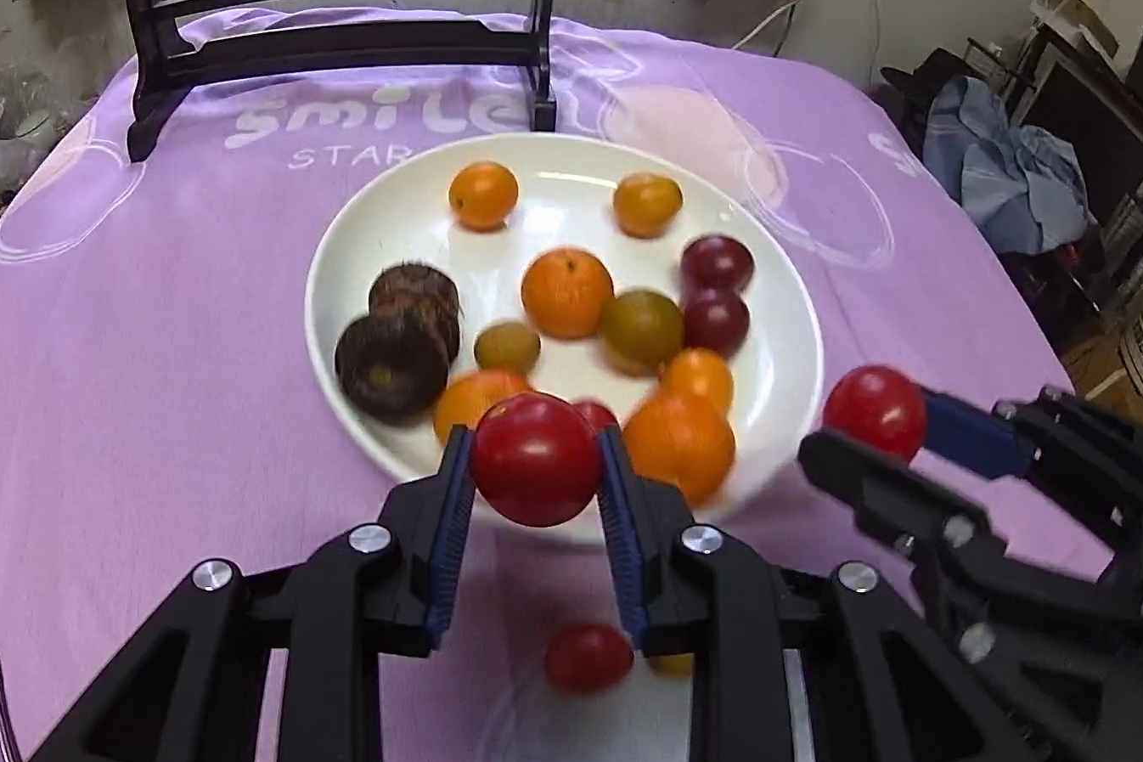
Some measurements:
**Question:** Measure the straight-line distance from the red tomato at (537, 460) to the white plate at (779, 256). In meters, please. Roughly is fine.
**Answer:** 0.24 meters

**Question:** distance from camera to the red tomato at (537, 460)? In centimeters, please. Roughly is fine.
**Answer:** 10 centimeters

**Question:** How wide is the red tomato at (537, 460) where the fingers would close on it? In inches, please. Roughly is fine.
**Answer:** 1 inch

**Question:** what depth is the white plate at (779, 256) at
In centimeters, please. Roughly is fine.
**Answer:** 28 centimeters

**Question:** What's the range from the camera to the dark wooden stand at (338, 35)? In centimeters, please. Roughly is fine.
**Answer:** 37 centimeters

